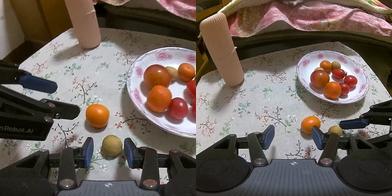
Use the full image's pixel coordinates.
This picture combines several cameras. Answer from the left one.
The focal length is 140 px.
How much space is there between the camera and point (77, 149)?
0.322ft

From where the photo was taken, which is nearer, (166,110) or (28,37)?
(166,110)

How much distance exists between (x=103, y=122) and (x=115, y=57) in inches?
6.55

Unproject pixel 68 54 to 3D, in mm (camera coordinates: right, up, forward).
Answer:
(-74, 108, 340)

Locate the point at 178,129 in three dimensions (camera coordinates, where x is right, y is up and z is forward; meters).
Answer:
(0.096, -0.037, 0.145)

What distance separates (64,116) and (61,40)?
0.334 meters

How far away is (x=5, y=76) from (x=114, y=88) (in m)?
0.166

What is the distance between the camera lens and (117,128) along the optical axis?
0.625 ft

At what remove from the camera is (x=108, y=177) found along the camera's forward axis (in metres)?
0.150

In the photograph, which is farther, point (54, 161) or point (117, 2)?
point (117, 2)

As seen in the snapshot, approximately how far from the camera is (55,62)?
13.07 inches

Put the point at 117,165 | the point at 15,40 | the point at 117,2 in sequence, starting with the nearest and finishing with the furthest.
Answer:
the point at 117,165 < the point at 117,2 < the point at 15,40

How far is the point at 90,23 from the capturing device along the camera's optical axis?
0.285 metres

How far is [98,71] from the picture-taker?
0.274m

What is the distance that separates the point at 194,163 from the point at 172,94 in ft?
0.501

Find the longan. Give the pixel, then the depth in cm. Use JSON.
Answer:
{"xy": [112, 145], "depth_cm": 14.0}

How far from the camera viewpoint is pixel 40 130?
0.097 m

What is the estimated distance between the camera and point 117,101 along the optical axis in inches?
8.60
